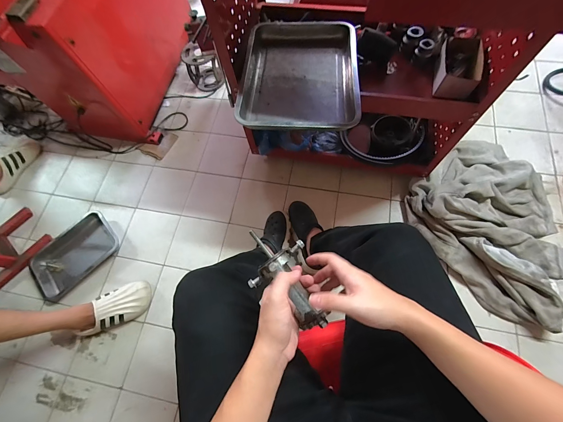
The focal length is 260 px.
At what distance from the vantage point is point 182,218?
100.6 centimetres

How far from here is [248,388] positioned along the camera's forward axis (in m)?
0.279

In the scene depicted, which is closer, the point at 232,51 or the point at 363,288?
the point at 363,288

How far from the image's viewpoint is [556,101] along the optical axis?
994mm

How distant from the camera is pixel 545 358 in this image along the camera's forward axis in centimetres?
76.3

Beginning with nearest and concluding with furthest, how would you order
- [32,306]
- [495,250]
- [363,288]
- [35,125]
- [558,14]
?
[363,288], [558,14], [495,250], [32,306], [35,125]

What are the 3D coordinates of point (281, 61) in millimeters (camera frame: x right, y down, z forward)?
(0, -410, 713)

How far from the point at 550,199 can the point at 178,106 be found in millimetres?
1495

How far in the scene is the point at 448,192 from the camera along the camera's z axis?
0.831 meters

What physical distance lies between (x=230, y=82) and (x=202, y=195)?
1.605 feet

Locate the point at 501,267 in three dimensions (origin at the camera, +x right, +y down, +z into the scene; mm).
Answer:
(680, 176, 802)

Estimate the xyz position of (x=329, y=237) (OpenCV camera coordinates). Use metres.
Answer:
(0.129, 0.070, 0.700)

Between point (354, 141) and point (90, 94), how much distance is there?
100.7cm

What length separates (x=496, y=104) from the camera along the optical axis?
1.023m

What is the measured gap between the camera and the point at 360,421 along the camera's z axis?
340 mm

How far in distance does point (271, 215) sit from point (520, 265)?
791mm

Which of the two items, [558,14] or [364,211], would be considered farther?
[364,211]

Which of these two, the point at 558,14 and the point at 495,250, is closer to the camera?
the point at 558,14

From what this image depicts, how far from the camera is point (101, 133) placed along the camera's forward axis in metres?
1.056

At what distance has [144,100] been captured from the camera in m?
1.156

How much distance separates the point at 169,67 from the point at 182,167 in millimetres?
526

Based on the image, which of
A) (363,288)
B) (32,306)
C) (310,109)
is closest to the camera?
(363,288)

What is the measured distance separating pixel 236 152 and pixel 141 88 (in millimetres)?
542
